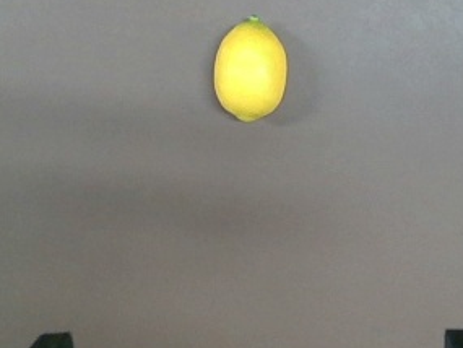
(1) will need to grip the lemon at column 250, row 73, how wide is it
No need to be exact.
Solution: 6 centimetres
